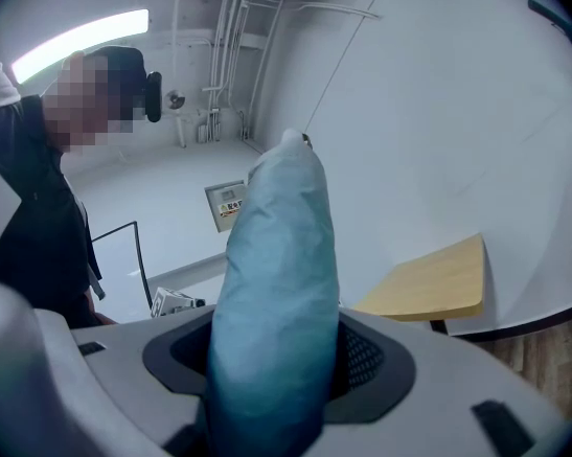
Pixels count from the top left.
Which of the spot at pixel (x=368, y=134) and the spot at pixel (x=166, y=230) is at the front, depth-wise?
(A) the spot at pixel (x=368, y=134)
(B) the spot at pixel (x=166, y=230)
(A)
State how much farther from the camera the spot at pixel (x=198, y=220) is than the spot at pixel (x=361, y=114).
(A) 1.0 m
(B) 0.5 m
(B)
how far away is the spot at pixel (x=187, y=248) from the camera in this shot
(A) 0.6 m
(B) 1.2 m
(B)
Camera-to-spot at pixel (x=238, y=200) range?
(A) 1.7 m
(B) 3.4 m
(A)
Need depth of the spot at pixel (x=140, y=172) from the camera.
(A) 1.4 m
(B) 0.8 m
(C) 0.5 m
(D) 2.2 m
(A)
